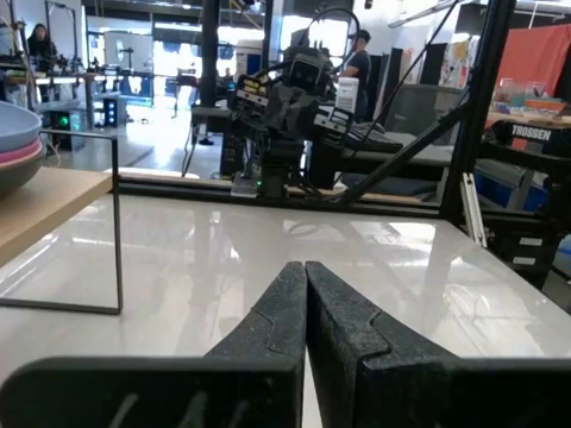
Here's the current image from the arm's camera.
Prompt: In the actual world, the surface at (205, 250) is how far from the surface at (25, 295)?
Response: 23 cm

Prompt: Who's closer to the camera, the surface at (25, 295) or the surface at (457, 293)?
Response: the surface at (25, 295)

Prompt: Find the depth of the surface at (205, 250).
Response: 56 cm

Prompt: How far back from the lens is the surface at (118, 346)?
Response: 35 cm

